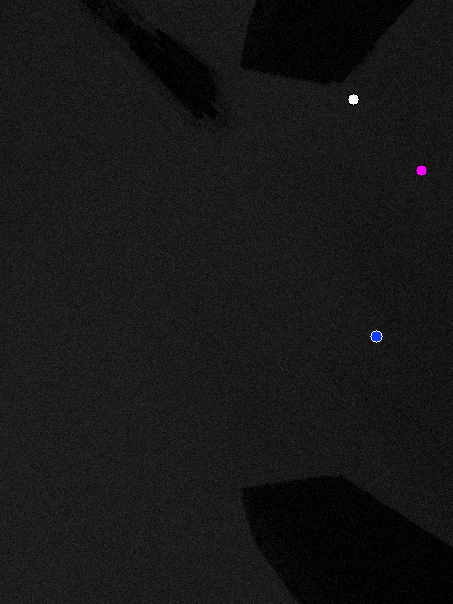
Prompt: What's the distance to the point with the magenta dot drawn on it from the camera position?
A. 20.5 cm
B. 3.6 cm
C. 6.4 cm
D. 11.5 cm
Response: D. 11.5 cm

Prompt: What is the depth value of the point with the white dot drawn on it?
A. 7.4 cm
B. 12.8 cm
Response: B. 12.8 cm

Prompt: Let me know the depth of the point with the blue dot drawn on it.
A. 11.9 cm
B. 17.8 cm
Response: A. 11.9 cm

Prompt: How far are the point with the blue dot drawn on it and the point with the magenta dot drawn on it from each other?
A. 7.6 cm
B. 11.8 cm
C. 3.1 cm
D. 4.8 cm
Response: D. 4.8 cm

